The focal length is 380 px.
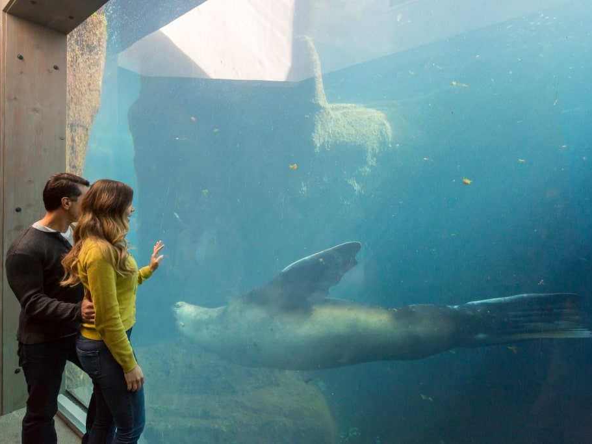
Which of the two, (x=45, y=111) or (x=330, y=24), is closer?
(x=45, y=111)

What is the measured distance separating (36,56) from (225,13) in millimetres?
1640

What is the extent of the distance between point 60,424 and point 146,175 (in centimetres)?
299

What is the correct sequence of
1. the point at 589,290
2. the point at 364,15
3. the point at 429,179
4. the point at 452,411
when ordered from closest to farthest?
the point at 589,290 < the point at 452,411 < the point at 364,15 < the point at 429,179

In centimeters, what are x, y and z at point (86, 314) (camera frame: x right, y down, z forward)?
(-74, 33, 132)

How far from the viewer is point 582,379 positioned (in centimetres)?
153

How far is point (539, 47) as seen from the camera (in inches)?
86.7

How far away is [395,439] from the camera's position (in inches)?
125

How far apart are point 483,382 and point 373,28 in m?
2.77

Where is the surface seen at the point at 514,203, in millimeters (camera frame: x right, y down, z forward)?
(1241, -103, 2141)

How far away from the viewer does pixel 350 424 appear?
11.8ft

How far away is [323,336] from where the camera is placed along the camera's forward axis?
325 centimetres

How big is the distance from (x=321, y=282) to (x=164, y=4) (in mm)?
3325

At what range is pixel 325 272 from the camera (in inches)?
120

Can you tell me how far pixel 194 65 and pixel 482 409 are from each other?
3.90 m

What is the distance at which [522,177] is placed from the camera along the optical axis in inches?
85.8

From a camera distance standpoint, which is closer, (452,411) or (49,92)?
(452,411)

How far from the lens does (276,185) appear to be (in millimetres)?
3704

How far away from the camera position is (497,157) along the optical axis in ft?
8.49

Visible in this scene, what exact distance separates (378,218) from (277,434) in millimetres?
1986

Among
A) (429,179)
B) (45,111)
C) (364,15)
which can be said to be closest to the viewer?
(45,111)

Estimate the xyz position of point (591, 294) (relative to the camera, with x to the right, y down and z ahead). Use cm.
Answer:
(119, 29, 152)

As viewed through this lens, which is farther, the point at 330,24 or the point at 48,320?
the point at 330,24
